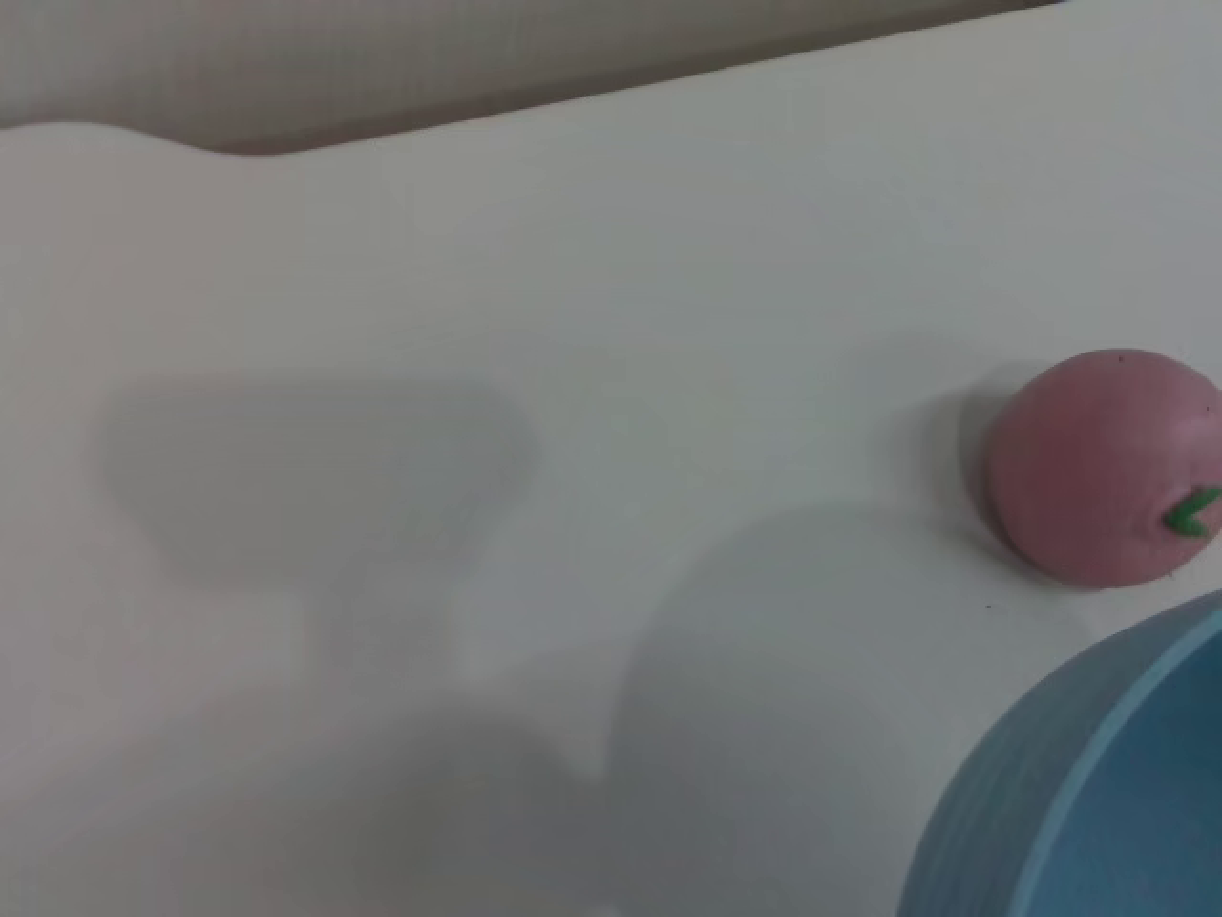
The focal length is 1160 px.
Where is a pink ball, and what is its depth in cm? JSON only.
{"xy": [1104, 449], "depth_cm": 29.5}
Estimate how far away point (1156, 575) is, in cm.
31.2
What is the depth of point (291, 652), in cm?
27.3
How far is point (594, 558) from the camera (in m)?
0.30
